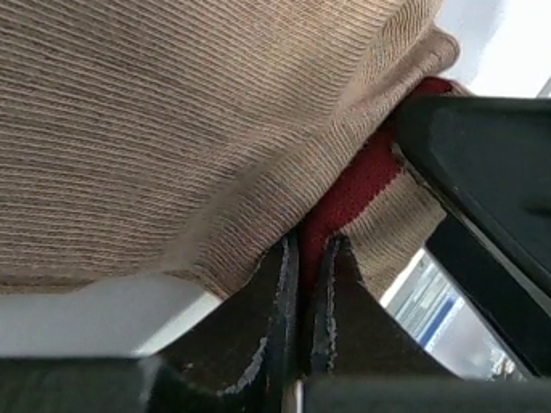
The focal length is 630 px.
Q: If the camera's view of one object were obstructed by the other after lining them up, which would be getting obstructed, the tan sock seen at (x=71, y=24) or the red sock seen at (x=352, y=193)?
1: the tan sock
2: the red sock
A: 2
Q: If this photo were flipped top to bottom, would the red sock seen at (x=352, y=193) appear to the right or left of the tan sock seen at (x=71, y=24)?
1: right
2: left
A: 1
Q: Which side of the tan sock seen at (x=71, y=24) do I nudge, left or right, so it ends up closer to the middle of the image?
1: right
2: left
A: 2
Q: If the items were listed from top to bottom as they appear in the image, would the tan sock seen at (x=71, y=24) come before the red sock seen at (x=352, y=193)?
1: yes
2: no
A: 1
